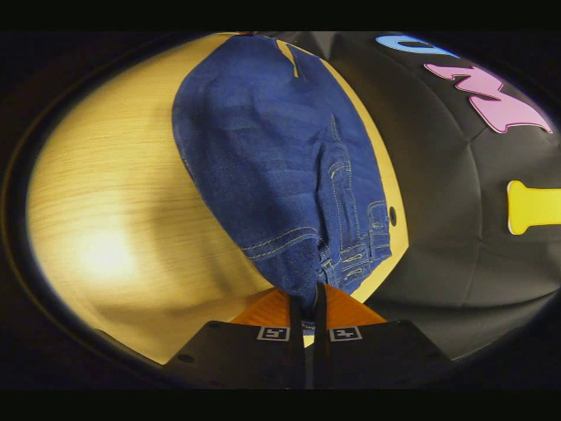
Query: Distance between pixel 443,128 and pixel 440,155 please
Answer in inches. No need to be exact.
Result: Approx. 3 inches
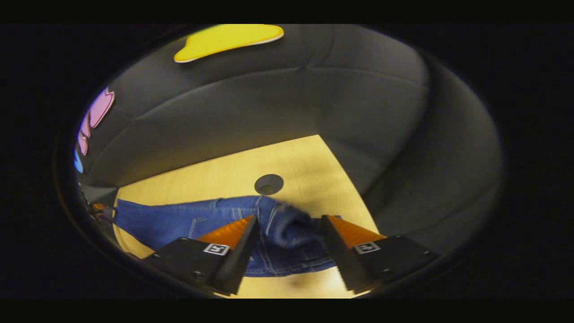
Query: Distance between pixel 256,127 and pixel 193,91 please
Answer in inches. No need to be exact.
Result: Approx. 5 inches
